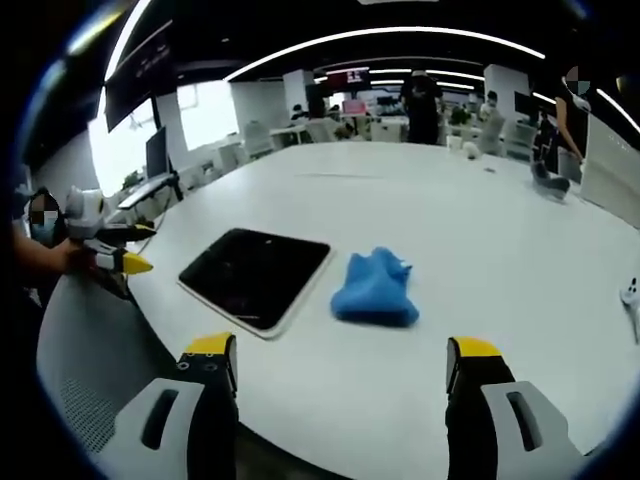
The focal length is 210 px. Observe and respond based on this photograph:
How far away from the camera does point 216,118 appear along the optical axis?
4.128 m

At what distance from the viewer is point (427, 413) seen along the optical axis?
11.8cm

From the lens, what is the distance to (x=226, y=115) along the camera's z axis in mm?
4323

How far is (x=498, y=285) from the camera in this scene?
208 mm

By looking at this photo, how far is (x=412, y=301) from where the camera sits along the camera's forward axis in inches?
8.58

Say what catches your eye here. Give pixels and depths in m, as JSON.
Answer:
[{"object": "blue cloth", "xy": [377, 288], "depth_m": 0.197}]

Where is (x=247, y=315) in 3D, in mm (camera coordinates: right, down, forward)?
(-99, 82, 220)

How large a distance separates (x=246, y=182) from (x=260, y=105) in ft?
20.179

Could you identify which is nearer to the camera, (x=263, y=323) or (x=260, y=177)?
(x=263, y=323)

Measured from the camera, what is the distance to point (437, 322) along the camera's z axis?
0.190m

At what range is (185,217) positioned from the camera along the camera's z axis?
0.523m

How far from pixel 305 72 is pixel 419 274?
23.155 feet

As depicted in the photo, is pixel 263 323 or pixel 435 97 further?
pixel 435 97

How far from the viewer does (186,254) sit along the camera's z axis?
1.158ft

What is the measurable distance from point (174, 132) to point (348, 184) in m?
5.247

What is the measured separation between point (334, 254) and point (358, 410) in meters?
0.210

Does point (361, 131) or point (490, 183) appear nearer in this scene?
point (490, 183)

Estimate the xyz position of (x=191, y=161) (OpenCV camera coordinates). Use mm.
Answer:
(-3378, -1976, 3916)
